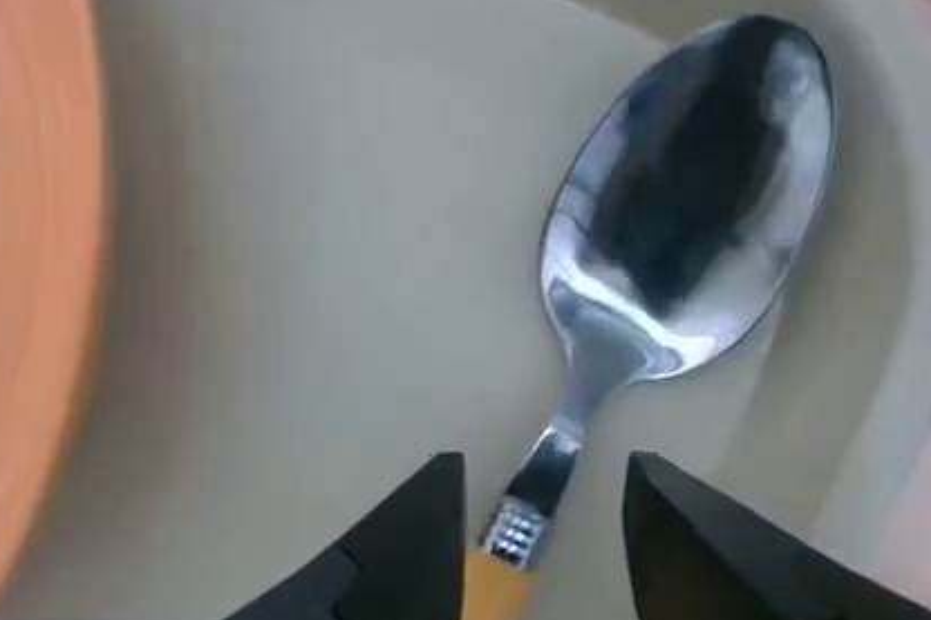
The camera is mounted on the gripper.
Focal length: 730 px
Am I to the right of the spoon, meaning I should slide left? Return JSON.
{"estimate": false}
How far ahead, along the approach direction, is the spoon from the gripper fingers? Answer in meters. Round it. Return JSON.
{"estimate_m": 0.03}
